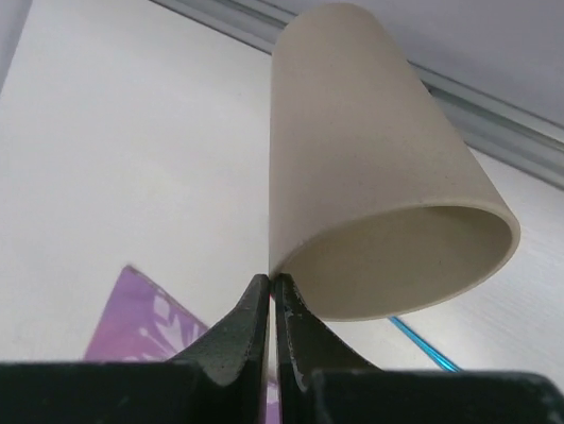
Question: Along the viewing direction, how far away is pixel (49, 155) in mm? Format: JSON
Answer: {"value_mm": 490}

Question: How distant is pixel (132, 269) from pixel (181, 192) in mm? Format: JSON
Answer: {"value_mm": 102}

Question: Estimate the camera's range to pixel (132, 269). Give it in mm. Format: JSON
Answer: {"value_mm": 445}

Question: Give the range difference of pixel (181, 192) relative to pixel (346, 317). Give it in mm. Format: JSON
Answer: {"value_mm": 251}

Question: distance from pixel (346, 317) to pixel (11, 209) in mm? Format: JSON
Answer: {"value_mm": 498}

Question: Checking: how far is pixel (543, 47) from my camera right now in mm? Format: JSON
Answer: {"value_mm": 317}

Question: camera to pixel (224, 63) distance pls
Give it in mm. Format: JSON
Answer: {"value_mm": 409}

